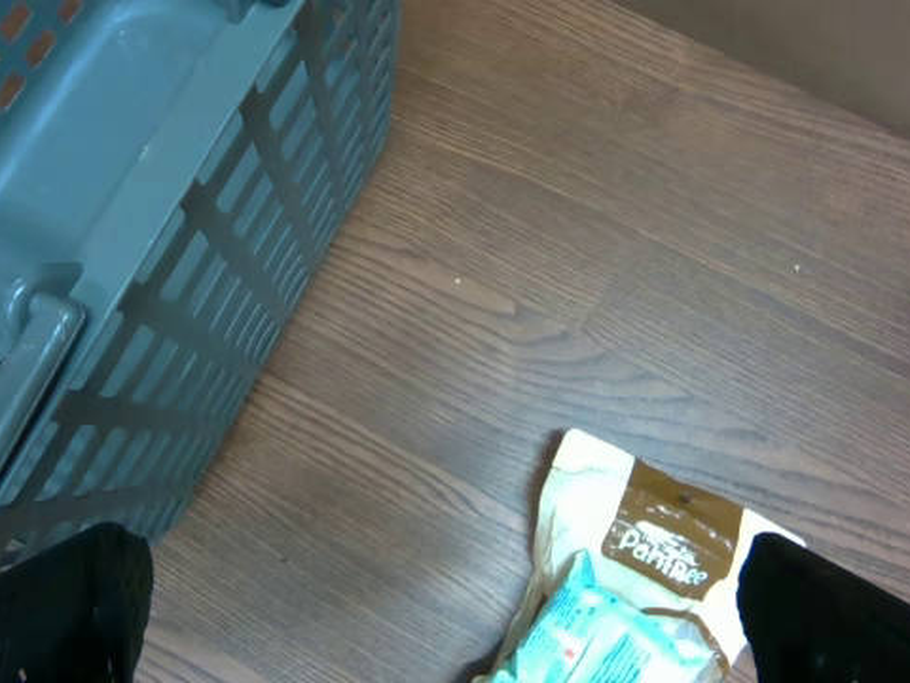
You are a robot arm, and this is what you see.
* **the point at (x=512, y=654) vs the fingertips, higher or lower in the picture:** lower
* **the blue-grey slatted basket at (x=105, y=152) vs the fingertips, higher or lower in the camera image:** higher
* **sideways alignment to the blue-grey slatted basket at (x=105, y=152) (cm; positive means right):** -22.9
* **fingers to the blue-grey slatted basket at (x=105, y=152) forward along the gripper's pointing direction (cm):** 36.3
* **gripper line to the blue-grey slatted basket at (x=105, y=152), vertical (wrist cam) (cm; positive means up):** 0.5
